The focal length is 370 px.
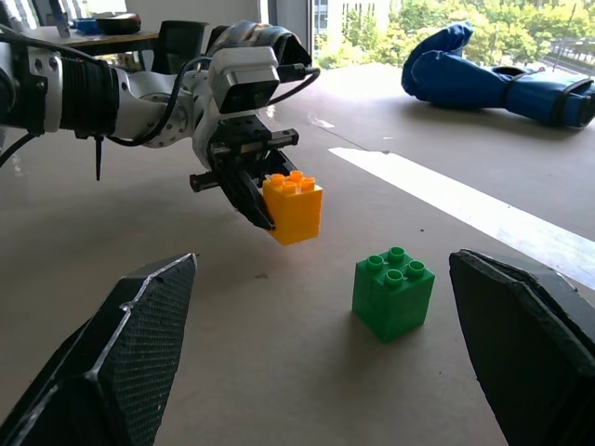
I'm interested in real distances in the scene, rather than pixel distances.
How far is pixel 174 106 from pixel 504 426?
1.042 feet

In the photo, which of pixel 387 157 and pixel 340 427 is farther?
pixel 387 157

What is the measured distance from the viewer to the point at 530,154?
41.2 cm

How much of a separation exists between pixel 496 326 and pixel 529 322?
0.010m

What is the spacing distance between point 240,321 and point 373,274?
0.083m

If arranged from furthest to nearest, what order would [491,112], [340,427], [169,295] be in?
[491,112], [340,427], [169,295]

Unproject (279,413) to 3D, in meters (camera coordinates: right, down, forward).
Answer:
(-0.004, 0.089, 0.172)

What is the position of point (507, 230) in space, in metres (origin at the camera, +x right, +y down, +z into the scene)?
(0.174, 0.006, 0.291)

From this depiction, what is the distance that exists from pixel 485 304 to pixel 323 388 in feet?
0.403

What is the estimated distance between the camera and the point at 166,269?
85 millimetres

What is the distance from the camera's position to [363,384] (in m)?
0.184

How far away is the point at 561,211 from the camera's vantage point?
31.1 cm

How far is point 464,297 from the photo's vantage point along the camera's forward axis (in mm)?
91

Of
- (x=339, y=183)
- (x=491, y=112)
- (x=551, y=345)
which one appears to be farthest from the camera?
(x=491, y=112)

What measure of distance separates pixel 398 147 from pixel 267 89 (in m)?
0.224

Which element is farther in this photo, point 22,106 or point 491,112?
point 491,112

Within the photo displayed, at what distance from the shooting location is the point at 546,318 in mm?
64

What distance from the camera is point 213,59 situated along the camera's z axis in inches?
10.56

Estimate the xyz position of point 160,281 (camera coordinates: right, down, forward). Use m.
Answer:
(-0.028, 0.012, 0.080)

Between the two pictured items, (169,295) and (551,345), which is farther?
(169,295)

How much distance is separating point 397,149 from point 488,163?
0.101 metres

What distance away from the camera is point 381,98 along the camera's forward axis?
0.636 meters

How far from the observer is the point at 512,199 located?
33.1cm
